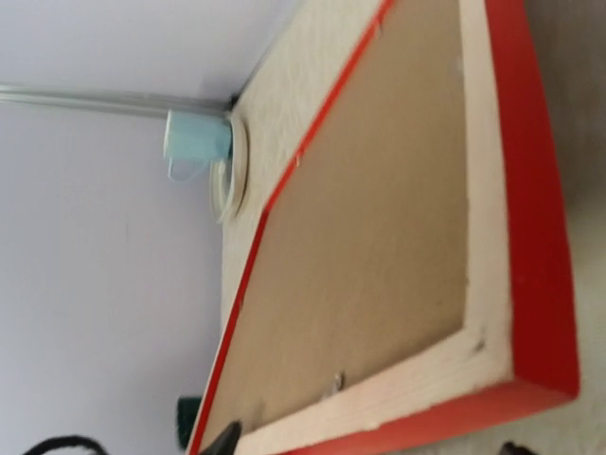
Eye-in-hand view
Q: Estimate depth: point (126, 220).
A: 88.9 centimeters
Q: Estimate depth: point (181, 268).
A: 91.3 centimeters
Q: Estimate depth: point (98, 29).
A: 67.8 centimeters
